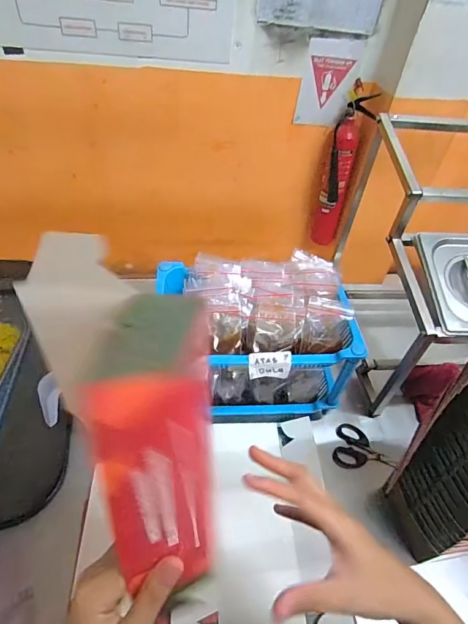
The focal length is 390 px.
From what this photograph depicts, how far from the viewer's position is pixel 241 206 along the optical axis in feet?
5.85

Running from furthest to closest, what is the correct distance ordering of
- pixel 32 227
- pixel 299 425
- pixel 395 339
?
1. pixel 32 227
2. pixel 395 339
3. pixel 299 425

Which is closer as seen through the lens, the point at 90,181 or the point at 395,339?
the point at 395,339

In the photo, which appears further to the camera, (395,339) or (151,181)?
(151,181)

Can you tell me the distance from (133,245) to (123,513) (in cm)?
177.6

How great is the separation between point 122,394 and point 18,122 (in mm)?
1644

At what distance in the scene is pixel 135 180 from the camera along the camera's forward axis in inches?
67.05

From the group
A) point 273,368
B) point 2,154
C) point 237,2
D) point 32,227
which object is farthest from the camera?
point 32,227

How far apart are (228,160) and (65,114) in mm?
656

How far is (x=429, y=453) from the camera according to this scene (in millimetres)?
477

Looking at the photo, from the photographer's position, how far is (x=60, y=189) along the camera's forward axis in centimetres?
166.8

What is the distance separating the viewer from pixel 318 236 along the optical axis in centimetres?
178.0

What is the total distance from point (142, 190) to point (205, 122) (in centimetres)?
41.4

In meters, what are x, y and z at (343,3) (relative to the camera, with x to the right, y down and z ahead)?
(0.343, -0.963, 1.209)

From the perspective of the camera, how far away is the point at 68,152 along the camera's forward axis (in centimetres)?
156.3

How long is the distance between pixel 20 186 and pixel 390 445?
1.70 m

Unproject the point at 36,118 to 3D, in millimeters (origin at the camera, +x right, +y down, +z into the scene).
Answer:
(-746, -730, 1462)

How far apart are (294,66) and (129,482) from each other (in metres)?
1.50

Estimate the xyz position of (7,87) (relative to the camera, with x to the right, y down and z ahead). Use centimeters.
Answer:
(-80.6, -79.6, 137.5)

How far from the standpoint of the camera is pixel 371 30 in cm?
126.3

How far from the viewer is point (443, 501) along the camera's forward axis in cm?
46.5

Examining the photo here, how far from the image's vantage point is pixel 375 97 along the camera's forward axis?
134.5 centimetres

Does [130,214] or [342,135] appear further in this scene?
[130,214]
